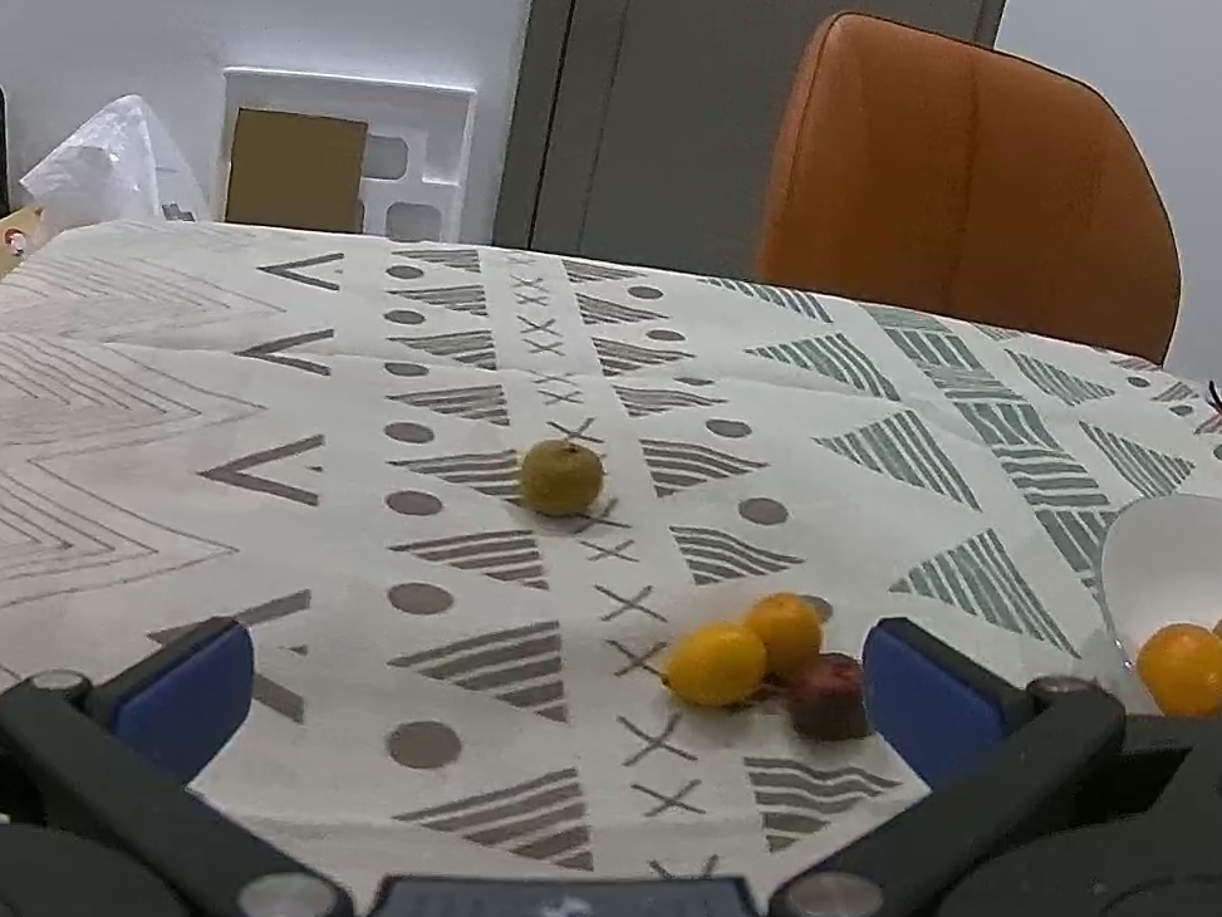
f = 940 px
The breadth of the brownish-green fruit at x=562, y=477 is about 2.9 cm.
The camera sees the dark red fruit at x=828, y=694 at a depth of 24.2 cm.
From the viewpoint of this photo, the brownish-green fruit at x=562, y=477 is 30.6 cm away.
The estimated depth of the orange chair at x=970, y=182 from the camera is 78.0 cm.
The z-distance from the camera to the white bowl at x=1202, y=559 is 31.6 cm.
